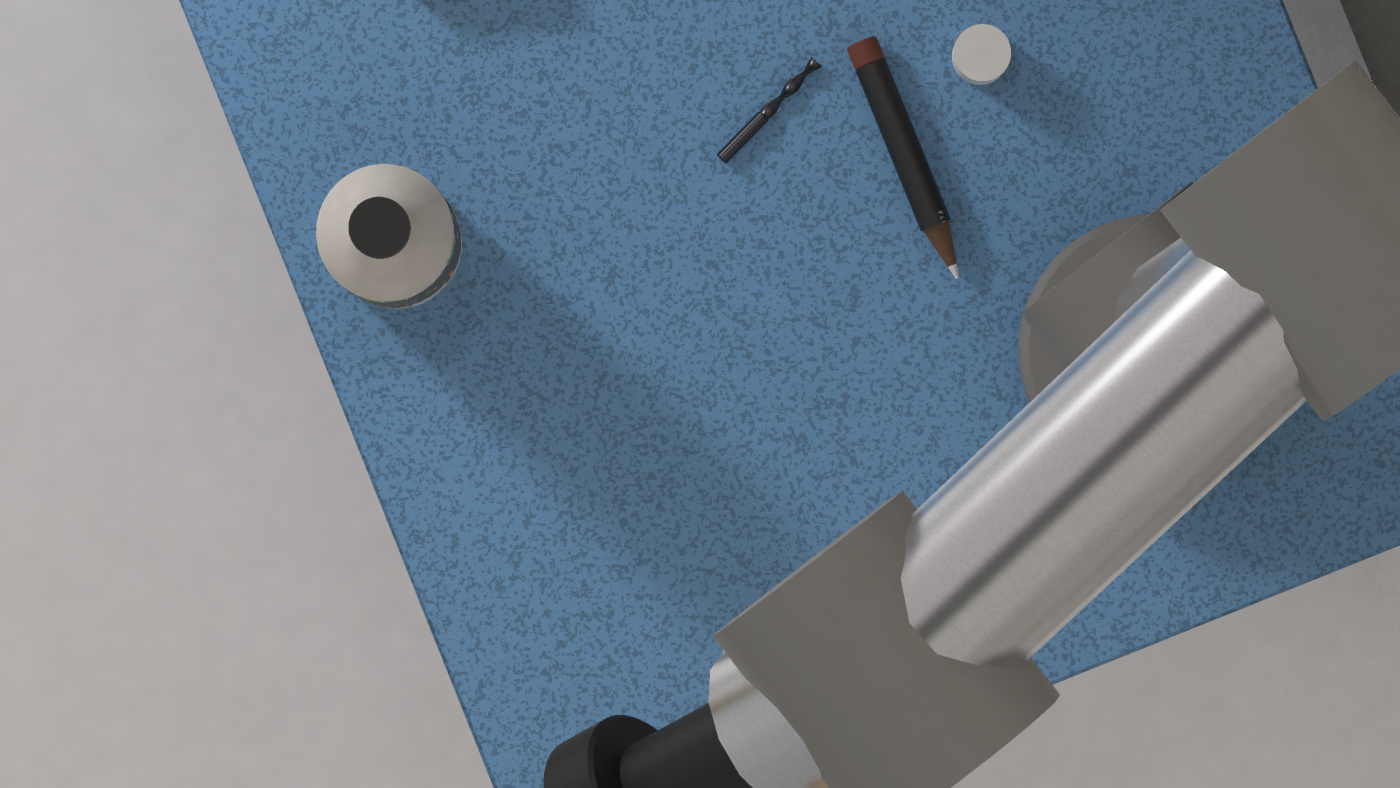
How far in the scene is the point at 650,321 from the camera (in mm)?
3114

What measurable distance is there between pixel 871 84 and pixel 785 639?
0.56m

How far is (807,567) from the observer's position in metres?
2.61

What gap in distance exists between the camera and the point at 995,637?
2611mm

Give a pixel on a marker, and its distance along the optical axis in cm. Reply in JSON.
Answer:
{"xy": [903, 147], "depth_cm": 309.9}

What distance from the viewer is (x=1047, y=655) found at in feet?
10.20

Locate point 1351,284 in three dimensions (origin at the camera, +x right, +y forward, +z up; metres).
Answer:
(0.273, 2.526, 0.046)

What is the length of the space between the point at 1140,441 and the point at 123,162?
154.1 cm

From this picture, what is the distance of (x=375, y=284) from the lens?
2.99 m

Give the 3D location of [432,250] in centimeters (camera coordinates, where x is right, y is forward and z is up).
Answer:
(-13.2, 298.8, 7.1)

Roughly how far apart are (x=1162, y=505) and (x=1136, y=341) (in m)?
0.07

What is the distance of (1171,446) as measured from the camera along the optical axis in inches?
101.29

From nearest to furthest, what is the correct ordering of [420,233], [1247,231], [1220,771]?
[1247,231]
[420,233]
[1220,771]

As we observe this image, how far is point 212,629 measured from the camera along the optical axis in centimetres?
398.8

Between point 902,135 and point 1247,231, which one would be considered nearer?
point 1247,231

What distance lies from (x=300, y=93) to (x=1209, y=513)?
0.52 m

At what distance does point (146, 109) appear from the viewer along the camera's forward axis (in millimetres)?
3995

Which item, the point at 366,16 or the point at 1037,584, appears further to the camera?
the point at 366,16
